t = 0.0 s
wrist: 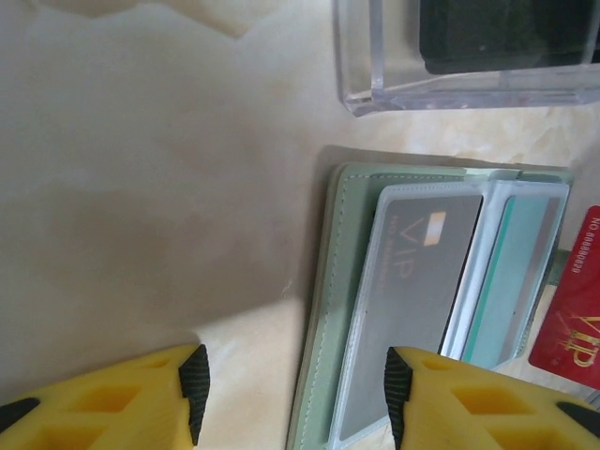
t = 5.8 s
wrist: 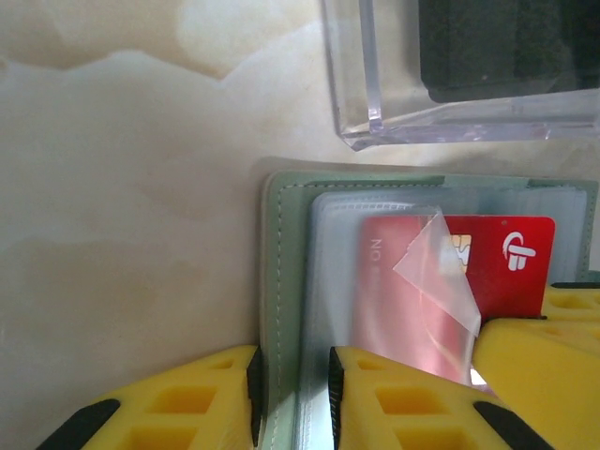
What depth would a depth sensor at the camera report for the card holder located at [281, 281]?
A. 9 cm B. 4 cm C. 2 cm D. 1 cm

A

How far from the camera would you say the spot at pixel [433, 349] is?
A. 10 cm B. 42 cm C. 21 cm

A

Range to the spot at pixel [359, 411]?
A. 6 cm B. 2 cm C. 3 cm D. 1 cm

A

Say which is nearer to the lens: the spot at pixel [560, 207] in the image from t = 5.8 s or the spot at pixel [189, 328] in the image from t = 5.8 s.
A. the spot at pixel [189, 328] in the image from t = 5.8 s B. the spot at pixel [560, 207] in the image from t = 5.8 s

A

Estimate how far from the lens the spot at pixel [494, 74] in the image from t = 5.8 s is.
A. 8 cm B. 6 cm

A

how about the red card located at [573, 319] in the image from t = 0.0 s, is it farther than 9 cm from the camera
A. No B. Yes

B

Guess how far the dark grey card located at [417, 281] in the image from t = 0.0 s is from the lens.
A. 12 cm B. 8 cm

A

